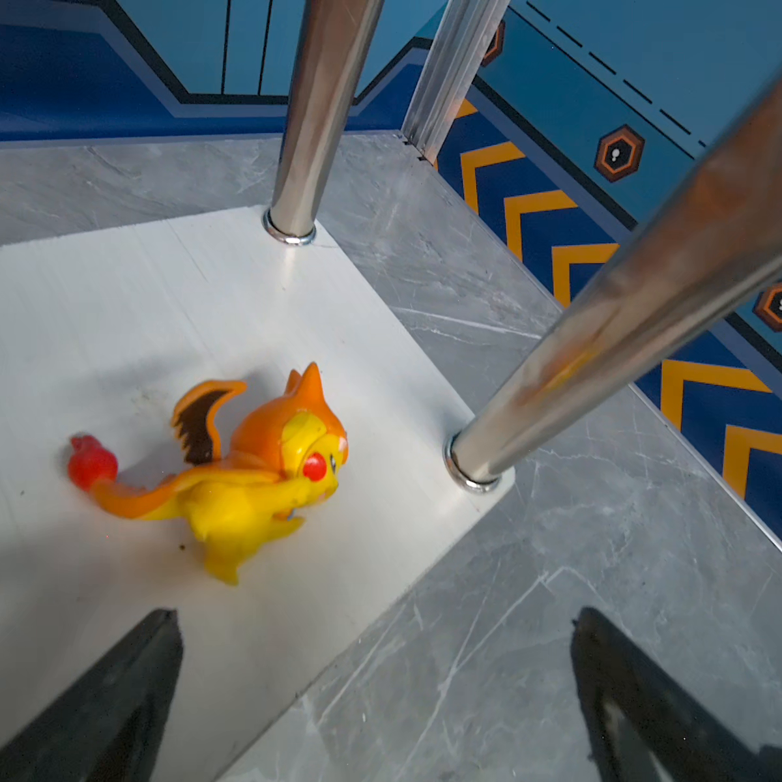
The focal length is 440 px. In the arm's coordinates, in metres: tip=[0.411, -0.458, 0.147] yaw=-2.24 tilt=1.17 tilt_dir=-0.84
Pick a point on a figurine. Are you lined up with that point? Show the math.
Figurine: at (242, 492)
Where the gripper would land if lowered vertically: (301, 676)
Offset right in the image ≈ -0.030 m
Offset up in the image ≈ 0.038 m
Image right, in the arm's axes = (cos(yaw), sin(yaw)) = (cos(-2.24), sin(-2.24)) = (-0.620, -0.784)
Image up, in the arm's axes = (-sin(yaw), cos(yaw)) = (0.784, -0.620)
Move = offset right · image right + offset up · image up = -0.030 · (-0.620, -0.784) + 0.038 · (0.784, -0.620) = (0.048, 0.000) m
Goal = tip + move = (0.411, -0.458) + (0.048, 0.000) = (0.459, -0.458) m
Length of the move = √(0.048² + 0.000²) = 0.048 m
Lined up (within 0.02 m)? 0.048 ≥ 0.02, so no
